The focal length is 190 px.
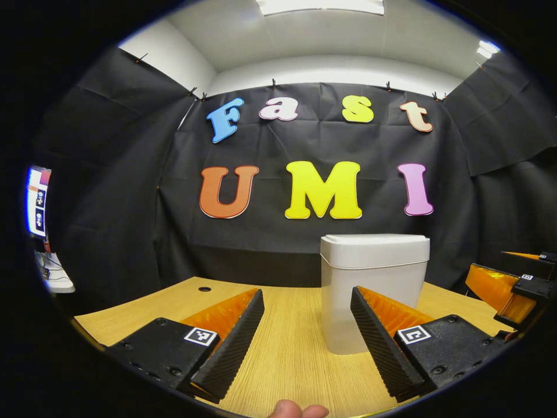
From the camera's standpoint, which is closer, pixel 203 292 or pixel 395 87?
pixel 203 292

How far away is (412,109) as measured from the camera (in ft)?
2.38

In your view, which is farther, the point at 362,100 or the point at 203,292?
the point at 362,100

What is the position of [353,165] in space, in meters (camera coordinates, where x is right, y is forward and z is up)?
(0.331, 0.767, 0.228)

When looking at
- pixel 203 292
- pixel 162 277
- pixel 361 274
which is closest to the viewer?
pixel 361 274

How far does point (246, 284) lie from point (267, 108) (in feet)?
3.29

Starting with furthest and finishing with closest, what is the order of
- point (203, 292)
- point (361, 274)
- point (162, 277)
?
1. point (162, 277)
2. point (203, 292)
3. point (361, 274)

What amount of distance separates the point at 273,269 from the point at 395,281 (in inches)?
23.43

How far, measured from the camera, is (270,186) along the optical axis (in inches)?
32.27

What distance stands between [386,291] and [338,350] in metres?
0.17

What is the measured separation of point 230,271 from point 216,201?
364 mm

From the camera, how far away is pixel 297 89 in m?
0.89

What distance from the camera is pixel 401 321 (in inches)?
2.88

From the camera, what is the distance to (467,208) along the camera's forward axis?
0.55 metres

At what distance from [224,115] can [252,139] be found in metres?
0.29

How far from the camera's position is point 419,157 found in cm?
69.1

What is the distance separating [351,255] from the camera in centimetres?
23.5

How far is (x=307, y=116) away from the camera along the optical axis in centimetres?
85.1

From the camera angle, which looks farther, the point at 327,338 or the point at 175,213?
the point at 175,213

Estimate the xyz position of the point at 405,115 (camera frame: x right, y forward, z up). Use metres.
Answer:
(0.684, 0.738, 0.620)

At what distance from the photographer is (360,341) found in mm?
218

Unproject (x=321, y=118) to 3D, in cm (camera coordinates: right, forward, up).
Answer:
(20.2, 83.9, 53.8)

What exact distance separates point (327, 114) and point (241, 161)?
526 mm
